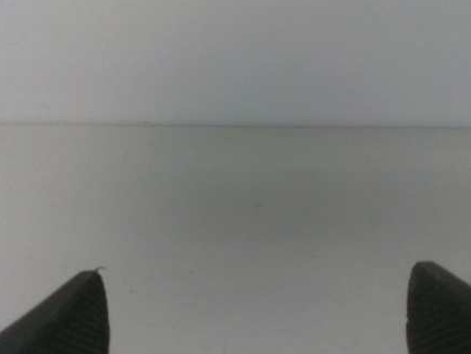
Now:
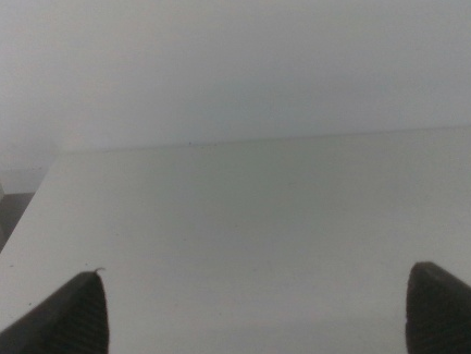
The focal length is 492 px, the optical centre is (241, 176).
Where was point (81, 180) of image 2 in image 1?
[13, 169]
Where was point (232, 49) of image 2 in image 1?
[200, 29]
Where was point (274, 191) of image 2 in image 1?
[235, 210]
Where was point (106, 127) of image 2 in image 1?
[42, 99]
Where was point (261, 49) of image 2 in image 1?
[236, 32]
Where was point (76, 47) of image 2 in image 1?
[1, 10]
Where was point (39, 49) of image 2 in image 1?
out of view
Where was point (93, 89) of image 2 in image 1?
[24, 59]
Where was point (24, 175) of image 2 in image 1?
out of view
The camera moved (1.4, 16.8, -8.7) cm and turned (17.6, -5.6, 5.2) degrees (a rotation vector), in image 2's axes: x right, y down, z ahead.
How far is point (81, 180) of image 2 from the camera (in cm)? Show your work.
Same point in image 1: (13, 169)
Lens distortion: small
Without the rotation = (13, 169) rotated by (-17.6, 5.6, -5.2) degrees = (67, 341)
Parallax in y = 341 - 180 = 161 px
Pixels from centre = 341 - 176 = 165 px
Depth = (focal length * move down - pixels from centre * move ahead) / parallax = (492 * 16.8 - 165 * (-8.7)) / 161 = (8265.6 - (-1435.5)) / 161 = 9701.1 / 161 = 60.3 cm
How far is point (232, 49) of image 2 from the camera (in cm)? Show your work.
Same point in image 1: (200, 29)
Lens distortion: small
Without the rotation = (200, 29) rotated by (-17.6, 5.6, -5.2) degrees = (243, 186)
Parallax in y = 186 - 49 = 137 px
Pixels from centre = 186 - 176 = 10 px
Depth = (focal length * move down - pixels from centre * move ahead) / parallax = (492 * 16.8 - 10 * (-8.7)) / 137 = (8265.6 - (-87)) / 137 = 8352.6 / 137 = 61.0 cm
